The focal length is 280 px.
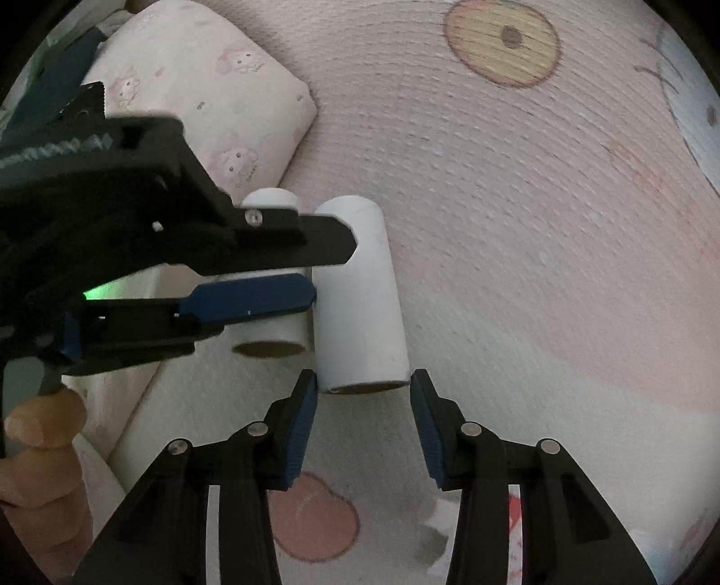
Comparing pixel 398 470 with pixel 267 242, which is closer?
pixel 267 242

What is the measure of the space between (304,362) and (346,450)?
0.05 m

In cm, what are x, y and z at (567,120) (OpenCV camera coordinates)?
(11.5, -10.3, 9.7)

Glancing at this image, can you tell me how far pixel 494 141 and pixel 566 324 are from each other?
0.374 ft

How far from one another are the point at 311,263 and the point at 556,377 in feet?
0.46

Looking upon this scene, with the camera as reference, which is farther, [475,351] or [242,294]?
[475,351]

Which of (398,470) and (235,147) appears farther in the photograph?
(235,147)

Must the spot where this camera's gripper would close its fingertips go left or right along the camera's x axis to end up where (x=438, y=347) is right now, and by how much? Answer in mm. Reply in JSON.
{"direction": "right", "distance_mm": 39}

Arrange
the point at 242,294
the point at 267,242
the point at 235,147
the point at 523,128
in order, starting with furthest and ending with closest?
the point at 235,147
the point at 523,128
the point at 242,294
the point at 267,242

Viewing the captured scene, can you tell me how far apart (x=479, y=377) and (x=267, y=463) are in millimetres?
110

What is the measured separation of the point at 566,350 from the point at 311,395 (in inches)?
5.46

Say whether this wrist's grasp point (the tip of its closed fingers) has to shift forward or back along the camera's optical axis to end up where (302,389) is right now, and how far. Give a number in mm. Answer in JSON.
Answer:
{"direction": "back", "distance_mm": 34}

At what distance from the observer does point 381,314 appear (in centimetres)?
10.5

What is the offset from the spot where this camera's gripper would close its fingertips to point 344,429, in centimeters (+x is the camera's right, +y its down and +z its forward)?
(-1.0, 2.8, 0.1)

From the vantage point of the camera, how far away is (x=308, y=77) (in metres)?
0.16

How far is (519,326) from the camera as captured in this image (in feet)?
0.45

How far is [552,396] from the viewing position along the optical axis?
4.64 inches

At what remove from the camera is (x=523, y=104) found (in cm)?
10.7

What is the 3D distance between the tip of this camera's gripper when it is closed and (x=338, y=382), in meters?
0.04

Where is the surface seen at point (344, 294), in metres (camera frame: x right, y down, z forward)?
(-0.007, -0.003, 0.107)

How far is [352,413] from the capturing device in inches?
5.27

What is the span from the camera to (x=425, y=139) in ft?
0.48

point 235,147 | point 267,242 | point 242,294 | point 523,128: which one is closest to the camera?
point 267,242

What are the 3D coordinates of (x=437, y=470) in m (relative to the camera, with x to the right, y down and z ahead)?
(0.021, 0.046, 0.065)

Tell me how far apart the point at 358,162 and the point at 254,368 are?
145 millimetres

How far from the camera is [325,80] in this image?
152mm

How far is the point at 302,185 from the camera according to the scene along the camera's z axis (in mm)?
180
